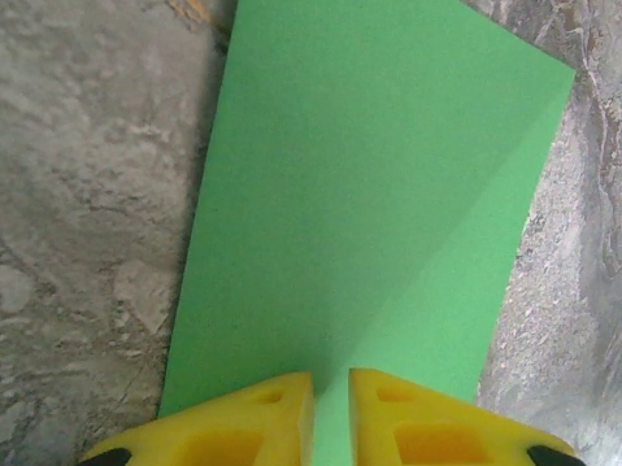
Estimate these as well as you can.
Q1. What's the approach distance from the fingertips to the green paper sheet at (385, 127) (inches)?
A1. 0.6

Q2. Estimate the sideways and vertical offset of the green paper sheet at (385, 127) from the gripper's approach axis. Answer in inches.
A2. right by 0.4; up by 1.8

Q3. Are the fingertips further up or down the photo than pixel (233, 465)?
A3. Up.

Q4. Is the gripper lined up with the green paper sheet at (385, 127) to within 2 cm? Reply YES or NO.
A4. NO.

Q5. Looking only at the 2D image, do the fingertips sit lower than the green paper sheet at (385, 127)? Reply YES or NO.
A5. YES.

